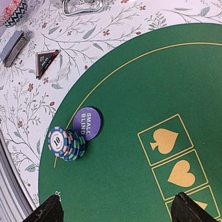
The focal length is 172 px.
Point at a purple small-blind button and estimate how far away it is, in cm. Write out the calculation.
Position in the image: (88, 122)
Edge pixels: (79, 132), (97, 111)
Apparent span = √((97 - 79)² + (132 - 111)²) = 28 px
Physical span ≈ 3.9 cm
Distance from the camera = focal length · physical span / apparent span = 172 · 3.9 / 28 = 24.0 cm
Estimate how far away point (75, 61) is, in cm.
27.6
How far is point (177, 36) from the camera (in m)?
0.209
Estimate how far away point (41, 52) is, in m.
0.319
